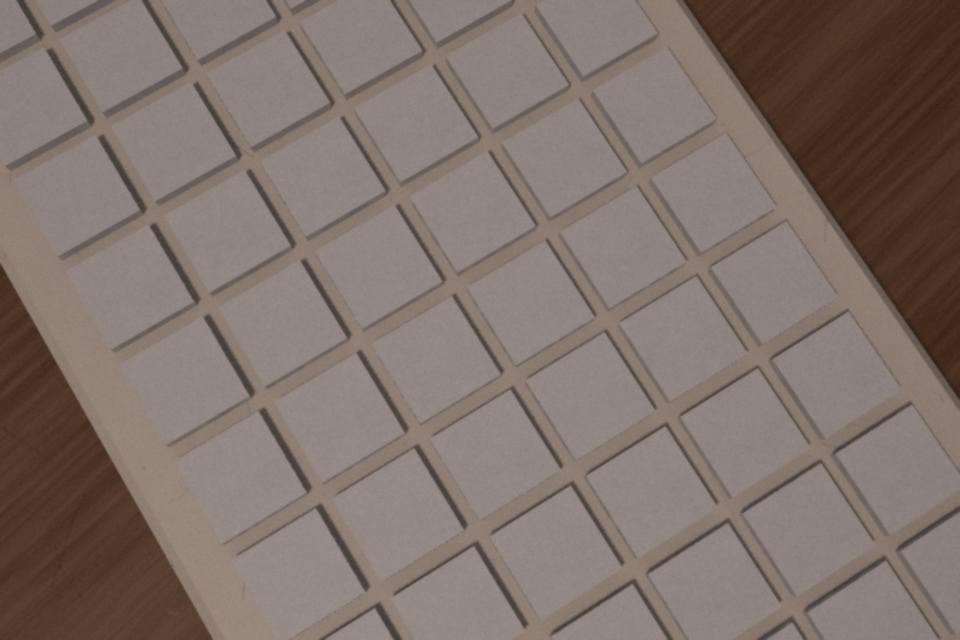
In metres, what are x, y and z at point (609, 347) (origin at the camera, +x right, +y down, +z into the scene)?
(0.022, 0.005, 0.226)

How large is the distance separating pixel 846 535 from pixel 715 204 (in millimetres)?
61

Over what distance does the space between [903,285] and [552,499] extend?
0.081 metres

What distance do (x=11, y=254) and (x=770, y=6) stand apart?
14.9cm

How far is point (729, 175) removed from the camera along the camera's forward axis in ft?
0.766

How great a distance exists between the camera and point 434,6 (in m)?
0.238

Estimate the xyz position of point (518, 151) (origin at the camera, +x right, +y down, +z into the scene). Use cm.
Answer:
(0.7, -3.0, 23.3)

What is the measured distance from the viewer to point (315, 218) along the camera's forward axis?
230 millimetres

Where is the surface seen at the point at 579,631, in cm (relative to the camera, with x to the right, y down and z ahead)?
(1.6, 5.1, 21.6)

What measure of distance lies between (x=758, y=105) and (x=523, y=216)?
5.7cm

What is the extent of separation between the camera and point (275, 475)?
0.220 metres

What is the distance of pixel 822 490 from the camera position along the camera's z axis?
0.222 metres

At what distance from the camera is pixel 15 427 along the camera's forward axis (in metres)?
0.238

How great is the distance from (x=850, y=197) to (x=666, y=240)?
44 mm

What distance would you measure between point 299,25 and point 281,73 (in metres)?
0.011

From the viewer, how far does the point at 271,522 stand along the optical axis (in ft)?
0.727

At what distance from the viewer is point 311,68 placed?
9.39 inches

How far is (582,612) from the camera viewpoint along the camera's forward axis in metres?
0.220
